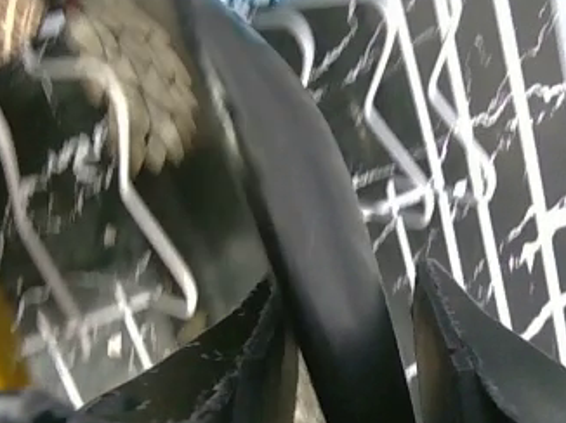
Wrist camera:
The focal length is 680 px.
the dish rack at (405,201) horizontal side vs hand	Right.
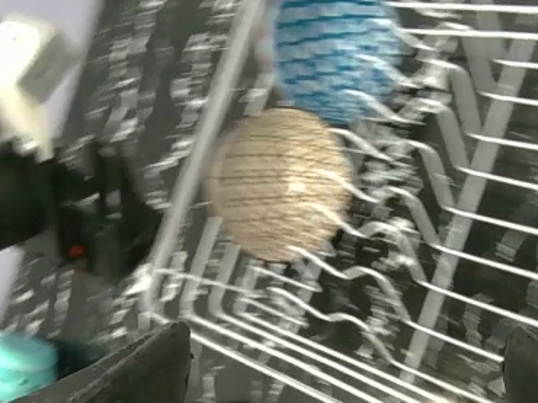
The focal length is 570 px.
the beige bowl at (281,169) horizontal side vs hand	Left.
